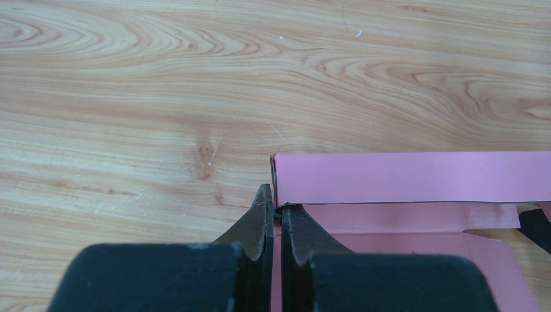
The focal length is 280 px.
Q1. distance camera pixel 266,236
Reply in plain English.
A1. The z-distance from the camera to pixel 266,236 is 85 millimeters.

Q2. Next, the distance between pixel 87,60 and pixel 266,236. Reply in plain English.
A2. The distance separating pixel 87,60 and pixel 266,236 is roughly 232 millimeters.

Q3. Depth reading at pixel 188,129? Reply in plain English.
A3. The camera's distance to pixel 188,129 comes out to 207 millimeters.

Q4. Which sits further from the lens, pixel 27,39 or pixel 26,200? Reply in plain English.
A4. Of pixel 26,200 and pixel 27,39, the one with the larger depth is pixel 27,39.

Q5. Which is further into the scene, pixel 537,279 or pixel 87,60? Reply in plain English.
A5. Between pixel 87,60 and pixel 537,279, the one that lies farther from the camera is pixel 87,60.

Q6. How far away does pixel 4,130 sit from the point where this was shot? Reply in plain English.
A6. Pixel 4,130 lies at roughly 208 millimeters from the camera.

